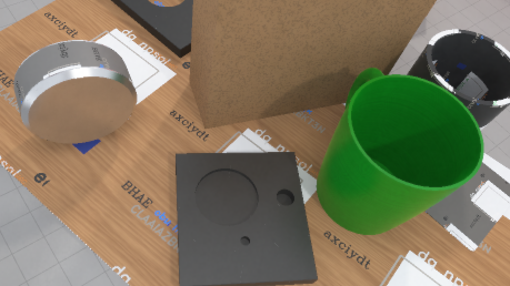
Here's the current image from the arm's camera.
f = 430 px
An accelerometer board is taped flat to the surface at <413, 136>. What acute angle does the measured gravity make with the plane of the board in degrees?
5 deg
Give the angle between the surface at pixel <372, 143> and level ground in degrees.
83 deg
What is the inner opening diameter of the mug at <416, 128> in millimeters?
88 mm
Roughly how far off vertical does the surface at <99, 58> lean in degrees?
60 deg
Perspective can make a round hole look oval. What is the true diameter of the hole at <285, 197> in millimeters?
15 mm
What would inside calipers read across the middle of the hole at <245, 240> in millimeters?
7 mm
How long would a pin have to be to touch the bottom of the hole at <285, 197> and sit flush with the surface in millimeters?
9 mm
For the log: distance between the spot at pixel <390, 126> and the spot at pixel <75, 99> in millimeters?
246 mm
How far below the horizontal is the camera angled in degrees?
56 deg
